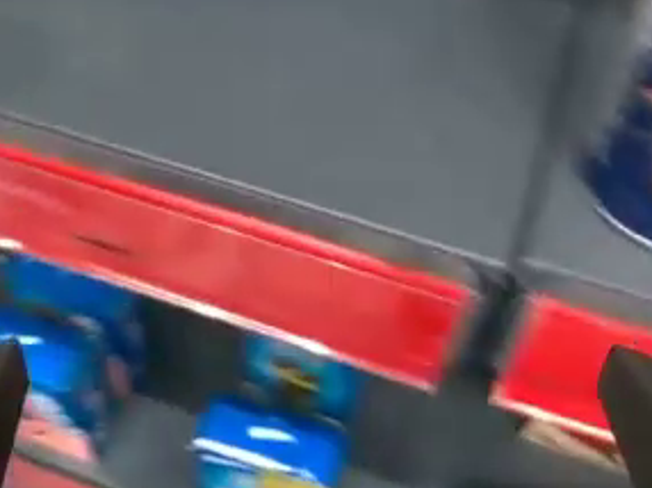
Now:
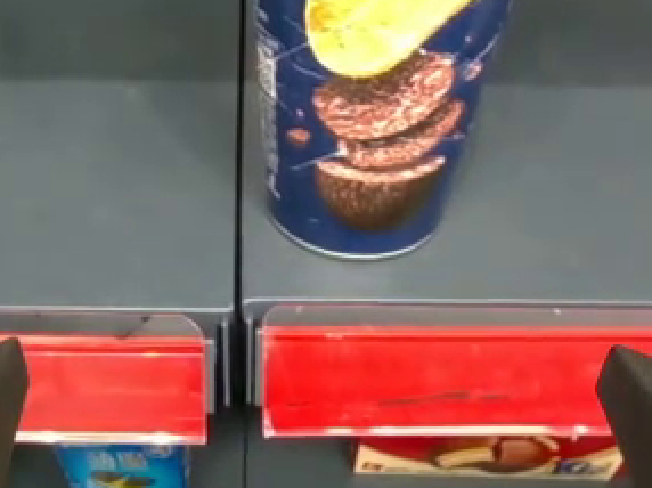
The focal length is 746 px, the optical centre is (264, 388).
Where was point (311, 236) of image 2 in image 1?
[616, 208]
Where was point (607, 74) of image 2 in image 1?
out of view
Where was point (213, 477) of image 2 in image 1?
[388, 398]
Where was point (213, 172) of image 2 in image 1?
[523, 104]
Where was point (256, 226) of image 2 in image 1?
[556, 180]
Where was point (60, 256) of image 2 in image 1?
[342, 155]
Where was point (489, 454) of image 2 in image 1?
out of view
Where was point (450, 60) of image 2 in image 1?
out of view
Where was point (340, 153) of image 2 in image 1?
out of view
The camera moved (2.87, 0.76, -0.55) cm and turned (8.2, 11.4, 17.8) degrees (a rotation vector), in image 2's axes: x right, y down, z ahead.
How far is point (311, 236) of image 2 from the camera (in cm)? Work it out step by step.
Same point in image 1: (616, 208)
Lens distortion: small
With the camera's turn undone = (616, 208) rotated by (-8.2, -11.4, -17.8) degrees = (394, 257)
Shift in x = 394 - 311 = 83 px
Pixels from centre = 394 - 264 = 130 px
Depth = (focal length * move right - pixels from centre * move ahead) / shift = (746 * 2.87 - 130 * (-0.55)) / 83 = (2141.02 - (-71.5)) / 83 = 2212.52 / 83 = 26.7 cm
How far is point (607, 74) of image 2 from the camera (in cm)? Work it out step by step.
Same point in image 1: out of view, so can't triangulate
Depth ~ 32.9 cm
